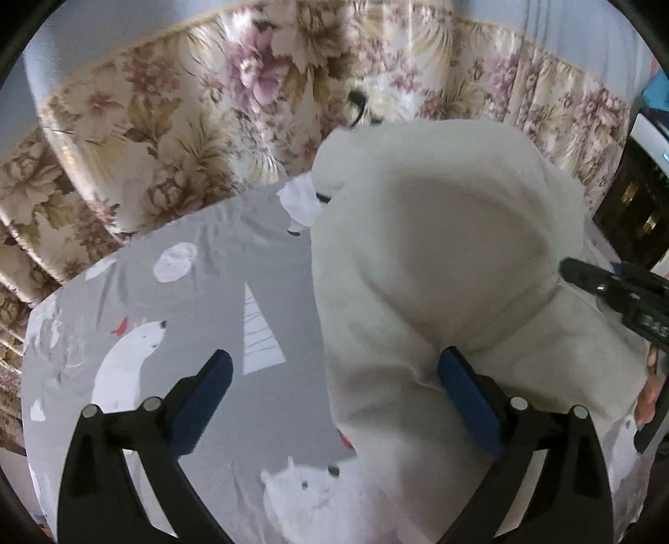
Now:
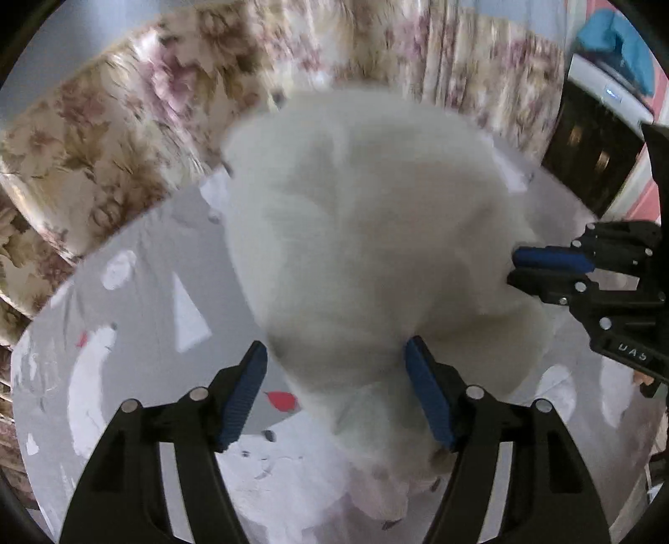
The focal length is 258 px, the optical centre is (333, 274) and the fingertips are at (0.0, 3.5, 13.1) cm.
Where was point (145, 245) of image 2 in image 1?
[209, 243]
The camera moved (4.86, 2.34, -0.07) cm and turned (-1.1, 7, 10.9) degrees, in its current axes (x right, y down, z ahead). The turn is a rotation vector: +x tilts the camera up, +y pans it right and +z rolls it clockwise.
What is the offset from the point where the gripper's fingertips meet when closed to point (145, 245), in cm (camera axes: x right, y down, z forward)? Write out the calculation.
Same point in image 1: (209, 243)
Lens distortion: too large to triangulate
Depth by eye ≈ 24.0 cm
Right of the camera ≈ -22.0 cm
Down from the camera ≈ -3.4 cm
Offset = (right, down, depth) - fingertips = (-22.0, -3.4, 24.0) - (0.0, 3.5, 13.1) = (-22.0, -6.9, 10.9) cm
Between the fingers? no
